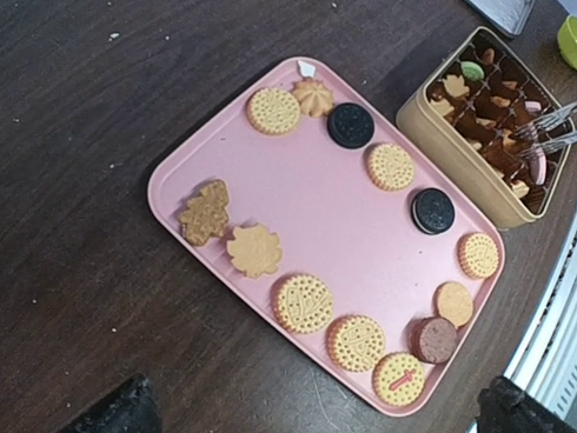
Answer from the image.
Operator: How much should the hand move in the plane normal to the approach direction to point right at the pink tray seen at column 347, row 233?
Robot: Shift 2.5 cm right and 8.4 cm down.
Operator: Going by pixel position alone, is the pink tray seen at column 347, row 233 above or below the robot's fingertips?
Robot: The pink tray seen at column 347, row 233 appears above the robot's fingertips in the photo.
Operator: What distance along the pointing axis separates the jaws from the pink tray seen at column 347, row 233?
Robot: The pink tray seen at column 347, row 233: 24.2 cm.
